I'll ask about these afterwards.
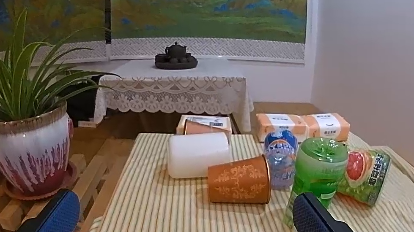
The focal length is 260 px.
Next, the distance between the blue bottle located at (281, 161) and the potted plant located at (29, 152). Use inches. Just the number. 15.4
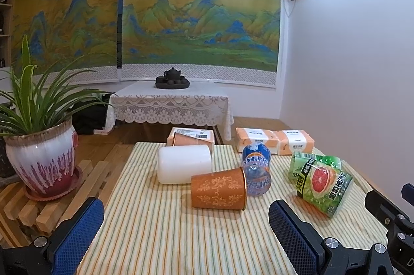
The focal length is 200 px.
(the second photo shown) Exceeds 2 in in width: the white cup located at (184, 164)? Yes.
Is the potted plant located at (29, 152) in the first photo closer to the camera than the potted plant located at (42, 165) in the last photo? No.
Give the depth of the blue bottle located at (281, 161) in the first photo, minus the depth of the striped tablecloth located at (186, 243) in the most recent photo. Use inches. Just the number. 5.3
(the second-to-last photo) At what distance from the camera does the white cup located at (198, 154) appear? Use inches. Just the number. 15.9
